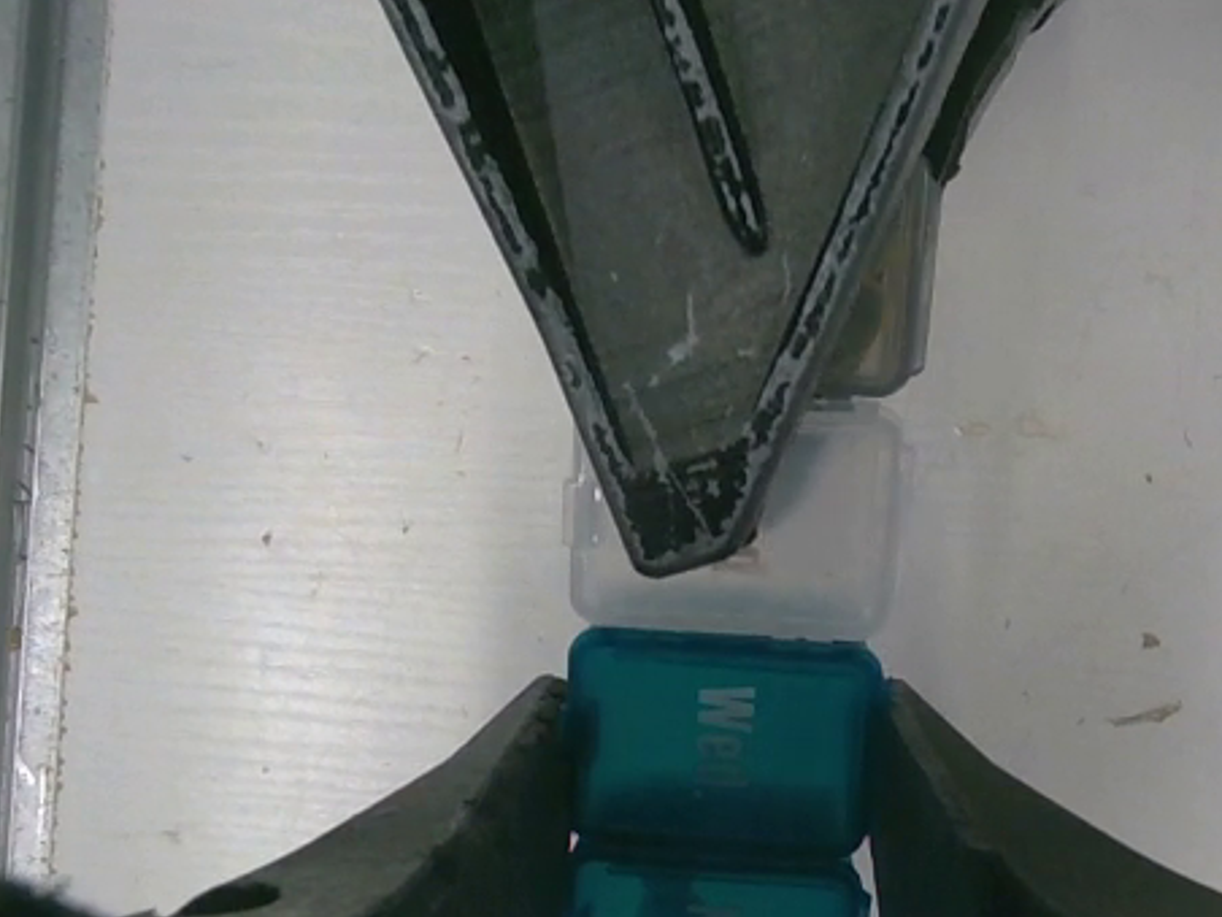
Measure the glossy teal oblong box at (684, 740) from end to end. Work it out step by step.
Physical span ≈ 3.7 cm
Edge pixels: (572, 733), (866, 753)
Span in the image = √((866 - 572)² + (753 - 733)²) = 295 px
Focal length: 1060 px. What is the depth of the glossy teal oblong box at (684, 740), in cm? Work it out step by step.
Distance = focal length × physical span / span in the image = 1060 × 3.7 / 295 = 13.3 cm
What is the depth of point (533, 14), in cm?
10.1
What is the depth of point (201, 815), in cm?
22.1
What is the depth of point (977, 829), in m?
0.091
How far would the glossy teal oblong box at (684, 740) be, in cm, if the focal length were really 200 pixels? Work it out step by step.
Distance = focal length × physical span / span in the image = 200 × 3.7 / 295 = 2.5 cm
